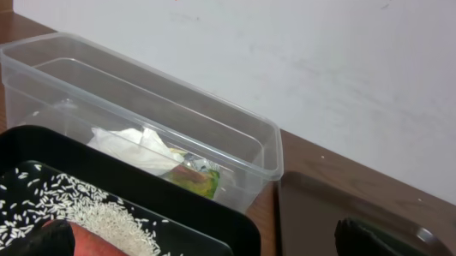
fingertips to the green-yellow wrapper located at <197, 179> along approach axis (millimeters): 189
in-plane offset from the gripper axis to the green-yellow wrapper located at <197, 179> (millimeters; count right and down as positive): [-8, 111]
